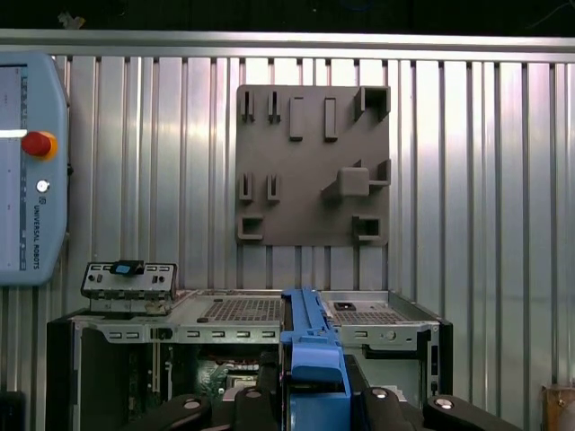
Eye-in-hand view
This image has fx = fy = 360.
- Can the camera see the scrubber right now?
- Nope
- Point to a pendant, then give the depth in inches.
- (x=28, y=180), 17.3 inches
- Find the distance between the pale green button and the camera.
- Not in view
- the depth at pixel (x=23, y=360)?
- Roughly 18.7 inches
